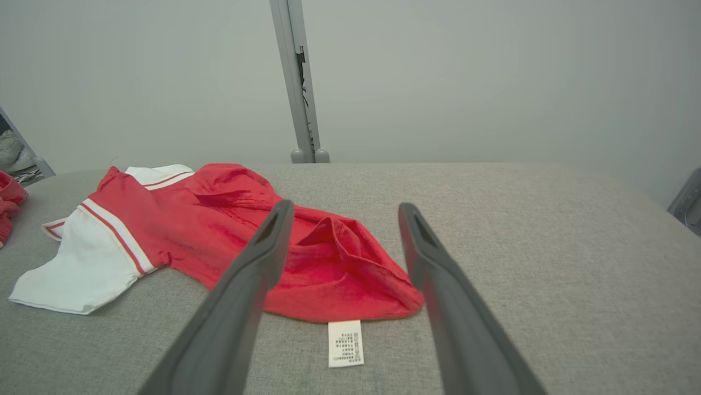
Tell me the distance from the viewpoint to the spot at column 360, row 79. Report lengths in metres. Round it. 0.62 metres
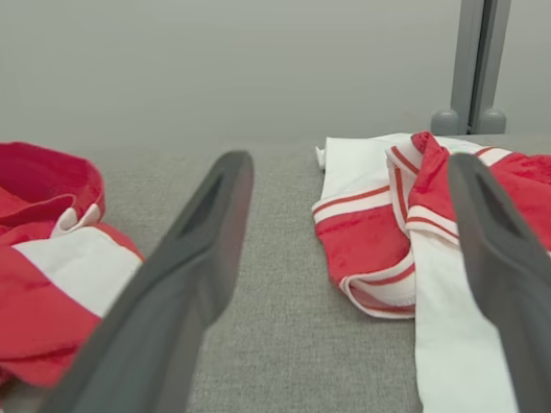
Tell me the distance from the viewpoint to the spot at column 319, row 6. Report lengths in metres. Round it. 0.64 metres
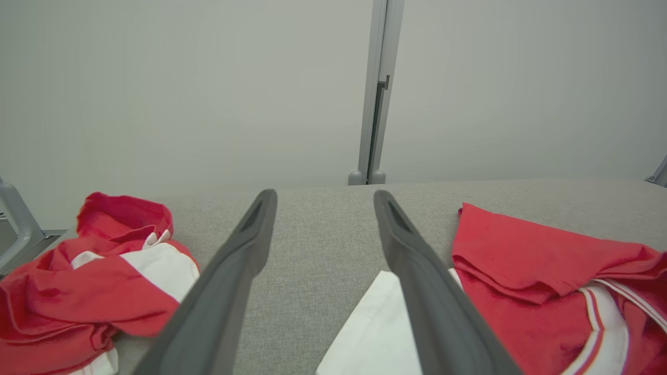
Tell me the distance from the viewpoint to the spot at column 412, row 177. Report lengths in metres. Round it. 0.77 metres
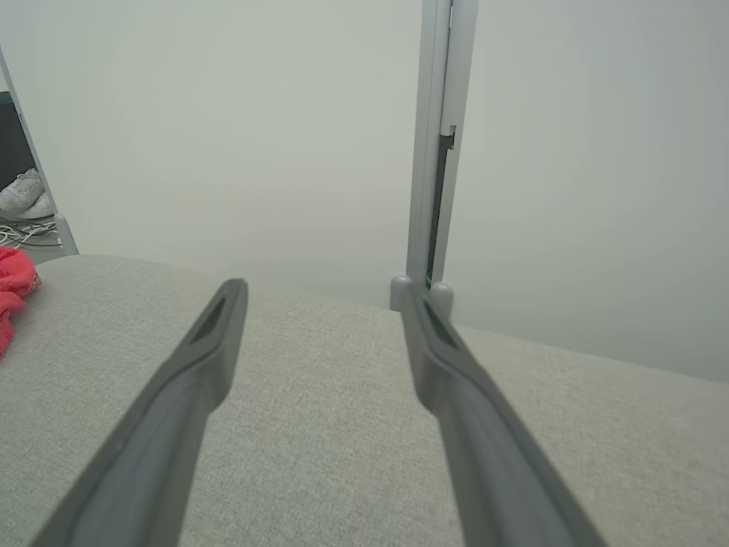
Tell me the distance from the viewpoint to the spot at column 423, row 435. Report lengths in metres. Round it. 0.26 metres
